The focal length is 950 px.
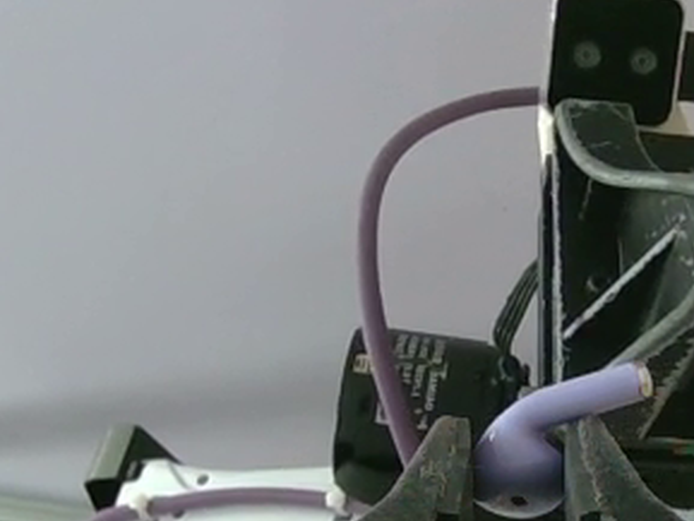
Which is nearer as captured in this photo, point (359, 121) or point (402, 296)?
point (359, 121)

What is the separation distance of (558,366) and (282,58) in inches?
19.85

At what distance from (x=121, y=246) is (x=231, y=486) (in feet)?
1.33

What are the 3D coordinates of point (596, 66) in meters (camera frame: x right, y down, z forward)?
(0.078, -0.061, 0.292)

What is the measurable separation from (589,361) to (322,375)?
60.7 centimetres

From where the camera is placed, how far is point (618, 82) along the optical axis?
0.960 feet

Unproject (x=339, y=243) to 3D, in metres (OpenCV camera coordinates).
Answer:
(-0.004, -0.012, 0.752)

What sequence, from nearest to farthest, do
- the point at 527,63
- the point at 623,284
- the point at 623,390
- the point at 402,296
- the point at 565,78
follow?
the point at 623,390 < the point at 623,284 < the point at 565,78 < the point at 527,63 < the point at 402,296

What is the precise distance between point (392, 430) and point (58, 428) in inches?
26.51

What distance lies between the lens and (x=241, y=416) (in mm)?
856

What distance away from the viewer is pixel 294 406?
84.0 centimetres

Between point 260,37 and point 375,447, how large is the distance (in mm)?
441

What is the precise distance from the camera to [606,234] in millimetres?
239

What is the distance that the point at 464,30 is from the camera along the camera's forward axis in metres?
0.65

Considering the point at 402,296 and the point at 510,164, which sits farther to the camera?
the point at 402,296

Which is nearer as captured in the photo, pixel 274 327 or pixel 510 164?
pixel 510 164

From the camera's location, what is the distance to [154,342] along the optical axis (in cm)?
83.4

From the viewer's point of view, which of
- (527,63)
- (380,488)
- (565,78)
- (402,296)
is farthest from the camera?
(402,296)

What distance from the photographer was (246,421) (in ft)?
2.82

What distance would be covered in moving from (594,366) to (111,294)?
0.65m

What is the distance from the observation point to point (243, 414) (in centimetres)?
85.4

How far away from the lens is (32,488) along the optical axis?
94.7 cm

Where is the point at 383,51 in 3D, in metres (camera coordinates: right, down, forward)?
(0.027, -0.144, 0.673)
